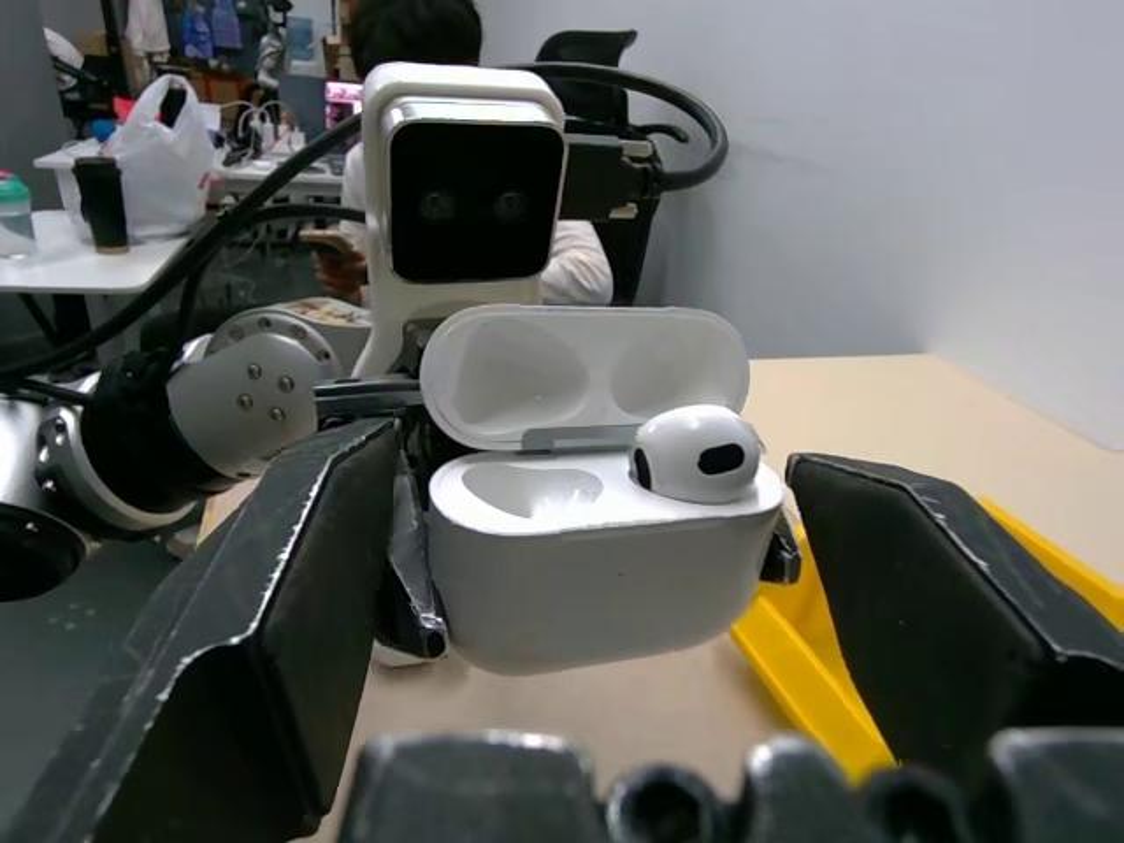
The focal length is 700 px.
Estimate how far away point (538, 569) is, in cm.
8.9
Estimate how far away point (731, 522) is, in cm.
9.3
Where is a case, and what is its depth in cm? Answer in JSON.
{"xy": [564, 566], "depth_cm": 8.9}
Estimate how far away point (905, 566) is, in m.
0.074
